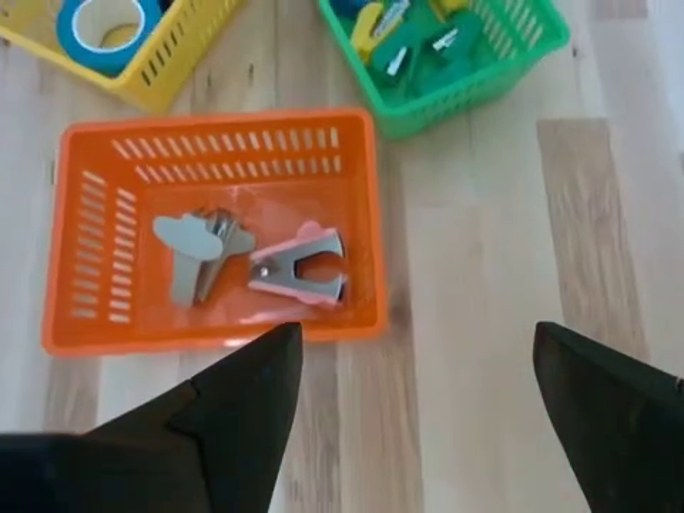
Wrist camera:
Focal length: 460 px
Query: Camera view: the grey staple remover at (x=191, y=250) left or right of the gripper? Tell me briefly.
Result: Left, I think.
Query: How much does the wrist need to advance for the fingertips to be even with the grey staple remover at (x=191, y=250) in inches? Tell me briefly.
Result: 4.7 inches.
